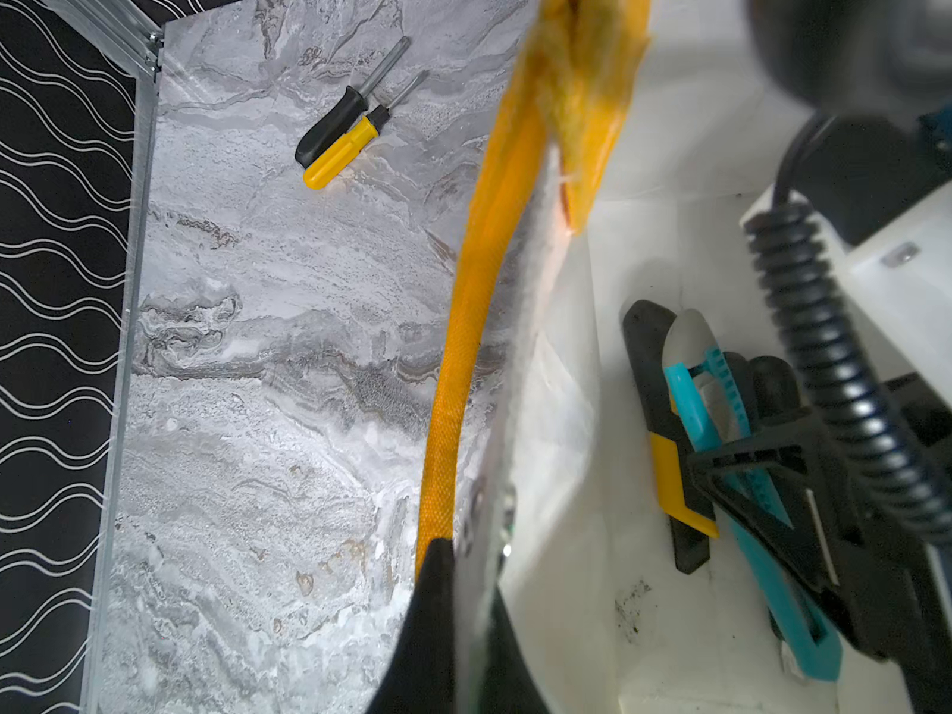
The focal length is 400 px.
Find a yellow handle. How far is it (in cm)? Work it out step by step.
Position in the image: (340, 154)
Edges: (307, 185), (372, 123)
Apparent size = sqrt((372 - 307)^2 + (185 - 123)^2) = 90 px
True size ≈ 7.4 cm
Depth = focal length * true size / apparent size = 400 * 7.4 / 90 = 32.9 cm
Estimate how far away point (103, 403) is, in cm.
37.7
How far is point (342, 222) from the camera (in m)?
0.343
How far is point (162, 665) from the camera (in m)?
0.305
